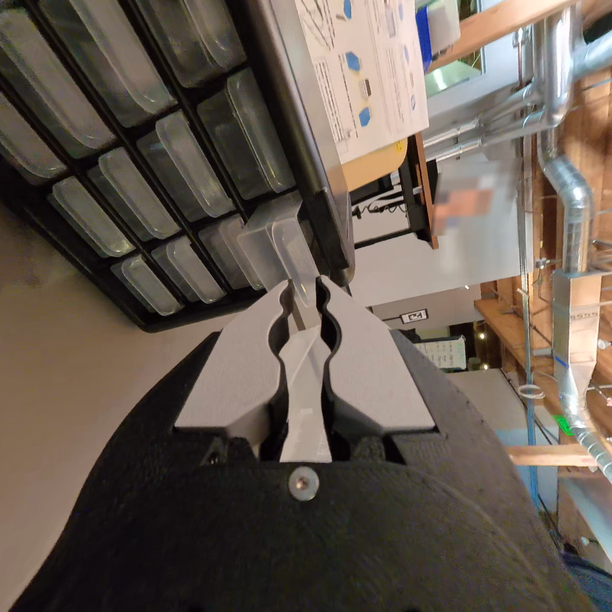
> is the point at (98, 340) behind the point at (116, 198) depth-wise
Yes
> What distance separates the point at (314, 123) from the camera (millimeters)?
Approx. 151mm
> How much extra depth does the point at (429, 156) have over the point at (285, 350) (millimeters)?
Approx. 3409mm
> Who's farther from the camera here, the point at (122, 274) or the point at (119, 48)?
The point at (122, 274)
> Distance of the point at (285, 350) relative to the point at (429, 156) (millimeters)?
Approx. 4531mm
